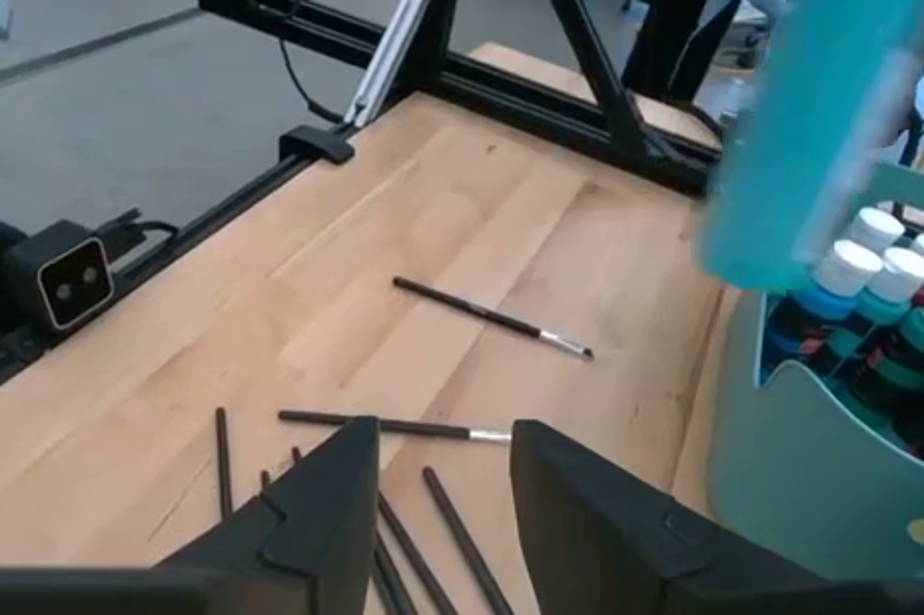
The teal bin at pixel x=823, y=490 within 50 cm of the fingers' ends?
yes

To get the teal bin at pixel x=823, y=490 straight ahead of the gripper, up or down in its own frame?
down

